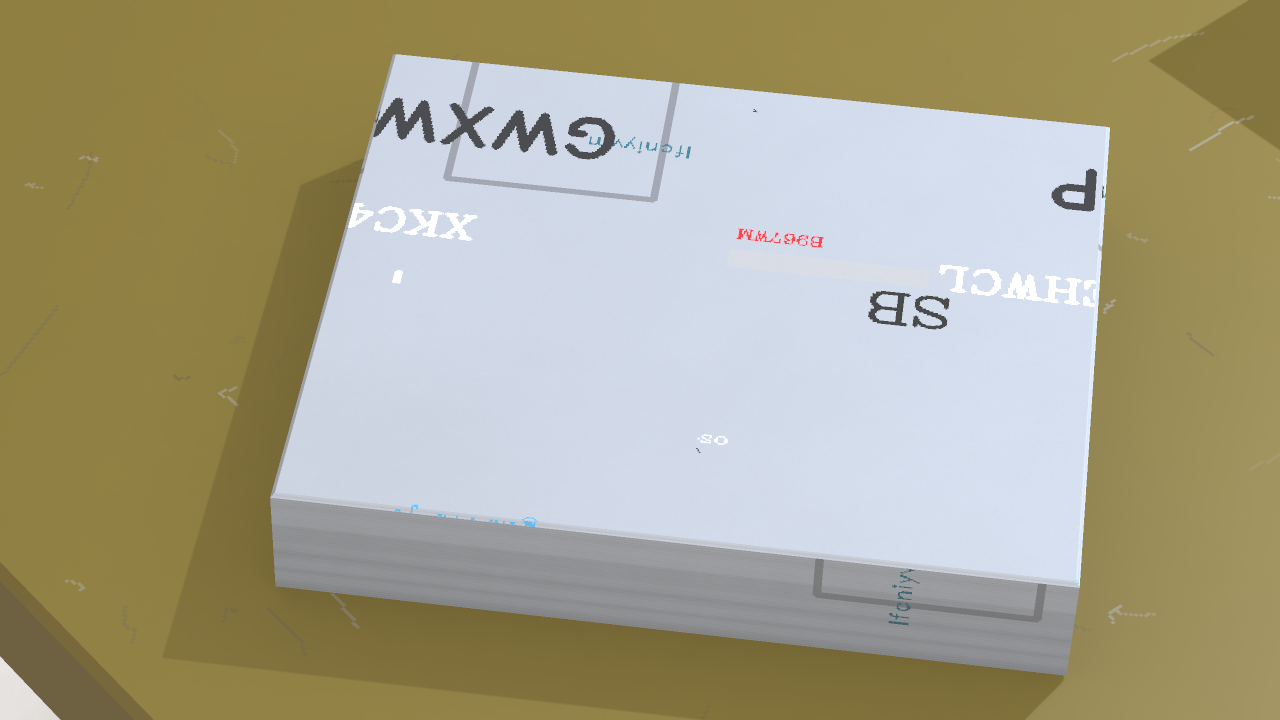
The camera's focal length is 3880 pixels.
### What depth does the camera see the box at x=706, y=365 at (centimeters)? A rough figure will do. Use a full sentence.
From where the picture was taken, the box at x=706, y=365 is about 77 centimetres away.

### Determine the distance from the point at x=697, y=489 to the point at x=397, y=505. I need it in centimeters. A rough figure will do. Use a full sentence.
Measured in 3D, the distance from the point at x=697, y=489 to the point at x=397, y=505 is 6 centimetres.

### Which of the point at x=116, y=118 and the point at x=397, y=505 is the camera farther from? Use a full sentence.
From the camera's viewpoint, the farther of the point at x=116, y=118 and the point at x=397, y=505 is the point at x=116, y=118.

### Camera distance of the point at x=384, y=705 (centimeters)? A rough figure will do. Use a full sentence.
The z-distance from the camera to the point at x=384, y=705 is 74 centimetres.

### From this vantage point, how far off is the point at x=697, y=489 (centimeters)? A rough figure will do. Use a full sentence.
The z-distance from the camera to the point at x=697, y=489 is 75 centimetres.

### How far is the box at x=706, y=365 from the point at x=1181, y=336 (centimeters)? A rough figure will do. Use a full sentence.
Measured in 3D, the distance from the box at x=706, y=365 to the point at x=1181, y=336 is 11 centimetres.

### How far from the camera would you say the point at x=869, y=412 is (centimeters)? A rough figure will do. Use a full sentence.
The point at x=869, y=412 appears at a camera distance of 77 centimetres.

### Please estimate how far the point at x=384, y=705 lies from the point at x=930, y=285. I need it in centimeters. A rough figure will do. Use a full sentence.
A straight line from the point at x=384, y=705 to the point at x=930, y=285 would be 14 centimetres long.

